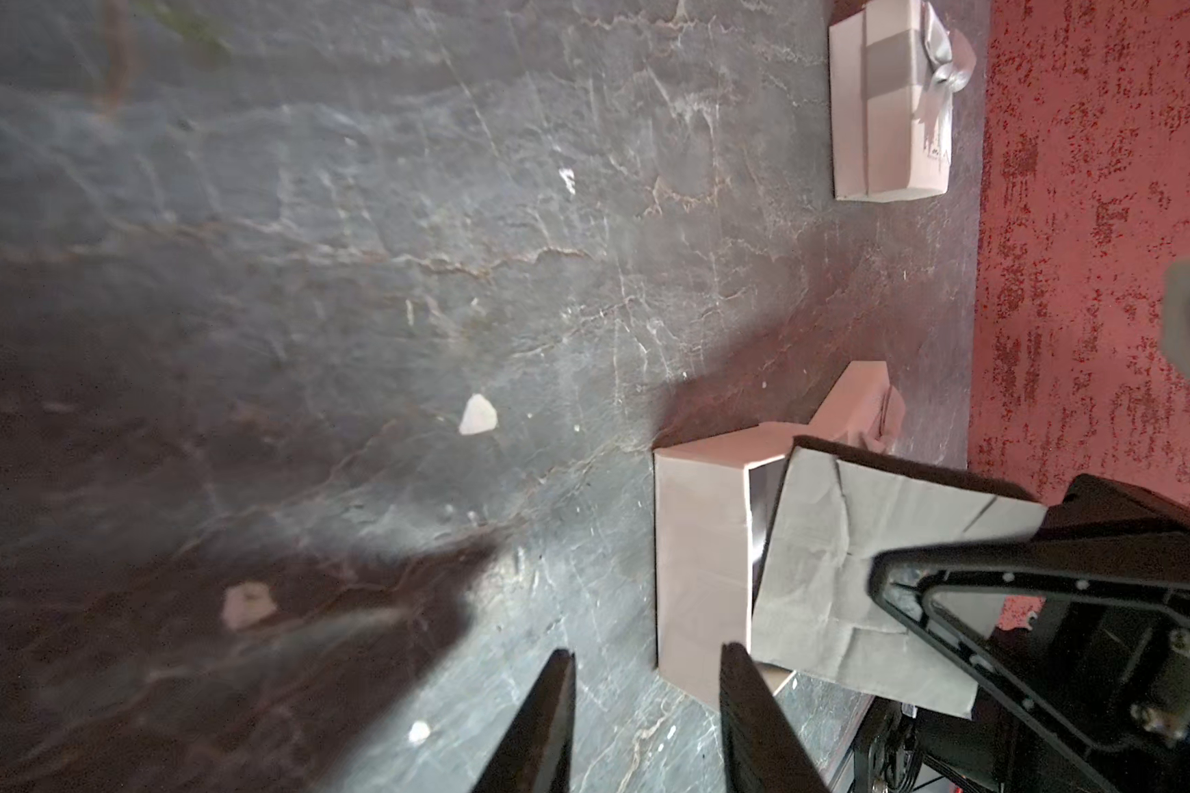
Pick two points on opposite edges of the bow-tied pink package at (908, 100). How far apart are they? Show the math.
True size ≈ 6.2 cm
Edge pixels: (829, 102), (952, 99)
Size in the image = sqrt((952 - 829)^2 + (102 - 99)^2) = 123 px
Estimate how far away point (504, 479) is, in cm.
10.9
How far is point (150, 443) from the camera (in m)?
0.067
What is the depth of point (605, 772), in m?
0.139
